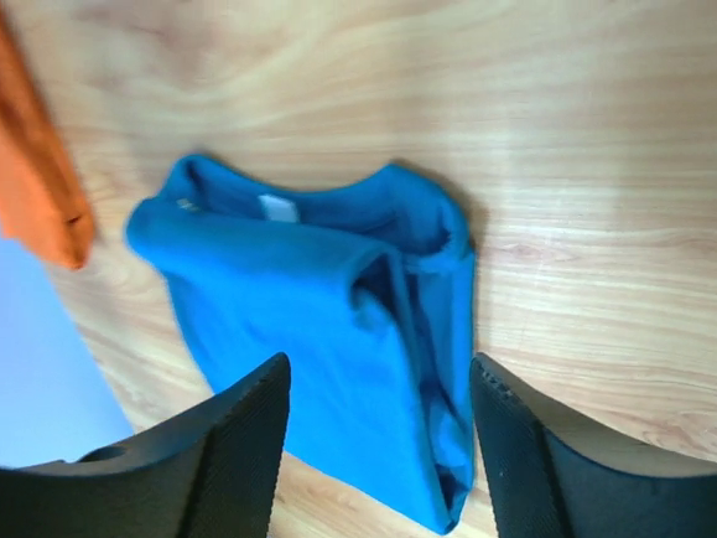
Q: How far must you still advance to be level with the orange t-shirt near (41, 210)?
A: About 240 millimetres.
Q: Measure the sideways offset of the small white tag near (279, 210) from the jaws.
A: Estimate: 57 millimetres to the left.
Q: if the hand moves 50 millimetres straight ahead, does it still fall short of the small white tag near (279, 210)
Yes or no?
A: Yes
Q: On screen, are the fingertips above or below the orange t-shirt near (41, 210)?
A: In the picture, the fingertips are below the orange t-shirt near (41, 210).
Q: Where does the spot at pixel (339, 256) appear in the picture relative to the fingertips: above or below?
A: In the picture, the spot at pixel (339, 256) is above the fingertips.
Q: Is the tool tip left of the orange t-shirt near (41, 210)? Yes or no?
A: No
